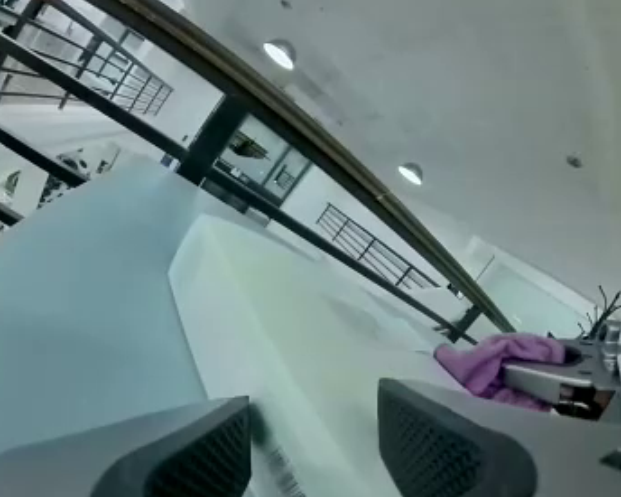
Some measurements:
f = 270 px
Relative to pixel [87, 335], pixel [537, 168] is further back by 255 centimeters.
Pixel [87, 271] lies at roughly 13 centimeters from the camera.
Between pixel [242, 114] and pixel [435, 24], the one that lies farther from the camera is pixel [435, 24].
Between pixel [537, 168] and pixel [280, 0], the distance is 399 centimeters.
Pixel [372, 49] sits 299 centimeters from the camera.
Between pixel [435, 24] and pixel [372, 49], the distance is 98 centimeters.
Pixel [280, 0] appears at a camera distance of 297 centimeters.
